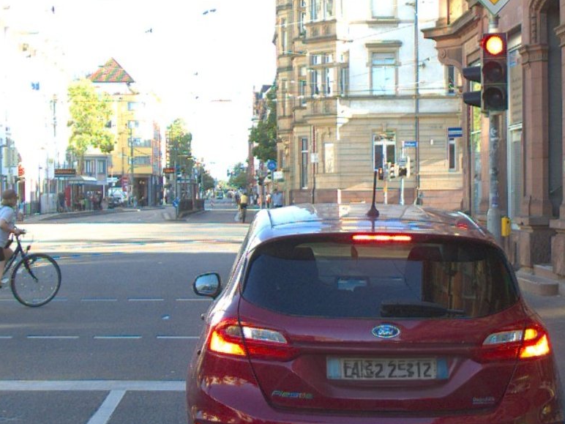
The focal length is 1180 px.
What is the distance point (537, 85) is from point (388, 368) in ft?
45.3

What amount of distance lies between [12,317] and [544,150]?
8.24 meters

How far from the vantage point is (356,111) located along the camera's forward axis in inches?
2496

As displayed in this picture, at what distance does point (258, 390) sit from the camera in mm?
4925

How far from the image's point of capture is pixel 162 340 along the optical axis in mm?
12616

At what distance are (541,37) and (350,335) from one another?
1391cm

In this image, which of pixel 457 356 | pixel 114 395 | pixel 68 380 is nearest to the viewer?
pixel 457 356

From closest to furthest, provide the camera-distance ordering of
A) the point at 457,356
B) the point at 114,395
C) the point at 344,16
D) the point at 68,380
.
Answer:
the point at 457,356 < the point at 114,395 < the point at 68,380 < the point at 344,16

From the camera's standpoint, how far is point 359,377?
485 centimetres

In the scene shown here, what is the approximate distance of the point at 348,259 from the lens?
194 inches

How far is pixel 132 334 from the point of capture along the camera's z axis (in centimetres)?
1315

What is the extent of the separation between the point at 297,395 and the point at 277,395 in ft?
0.29

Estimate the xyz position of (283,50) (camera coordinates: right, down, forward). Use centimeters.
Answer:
(11, -1025, 7882)

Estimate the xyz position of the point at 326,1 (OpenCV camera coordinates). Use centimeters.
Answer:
(239, -1085, 6357)

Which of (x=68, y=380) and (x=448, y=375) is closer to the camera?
(x=448, y=375)

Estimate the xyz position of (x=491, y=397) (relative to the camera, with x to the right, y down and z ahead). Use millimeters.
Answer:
(864, 730, 4866)

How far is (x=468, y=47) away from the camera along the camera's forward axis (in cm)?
2430

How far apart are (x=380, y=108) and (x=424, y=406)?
58.9m

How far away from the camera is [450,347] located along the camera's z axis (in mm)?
4829

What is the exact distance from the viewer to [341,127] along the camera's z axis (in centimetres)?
6347

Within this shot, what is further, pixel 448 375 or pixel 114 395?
pixel 114 395

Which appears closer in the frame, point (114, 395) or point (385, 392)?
point (385, 392)

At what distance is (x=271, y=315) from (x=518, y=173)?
1606 cm
